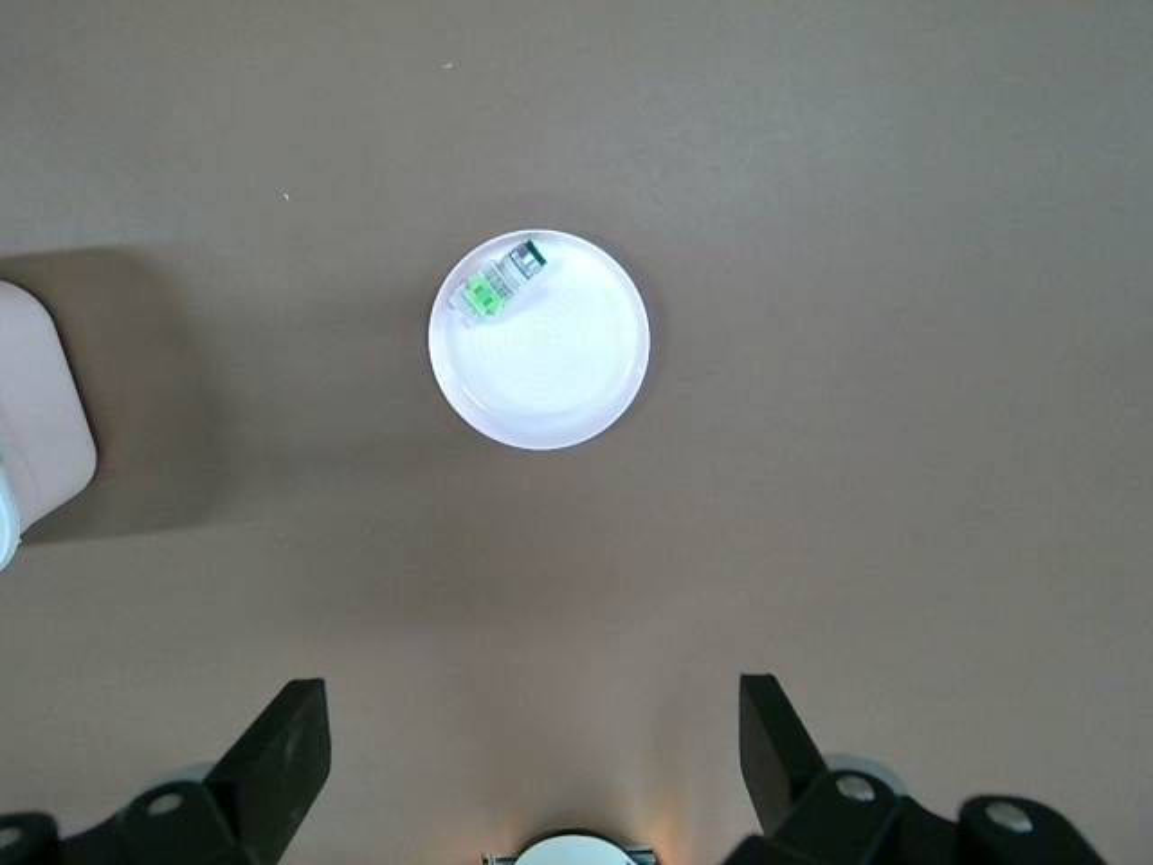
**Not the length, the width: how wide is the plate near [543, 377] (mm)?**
184 millimeters wide.

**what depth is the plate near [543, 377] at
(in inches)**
Roughly 23.7 inches from the viewpoint.

